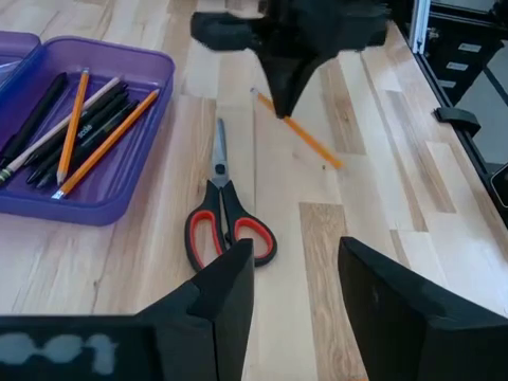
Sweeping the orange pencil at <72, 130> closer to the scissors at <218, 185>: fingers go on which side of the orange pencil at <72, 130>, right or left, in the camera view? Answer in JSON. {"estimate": "left"}
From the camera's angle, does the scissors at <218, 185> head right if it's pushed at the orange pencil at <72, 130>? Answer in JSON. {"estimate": "no"}
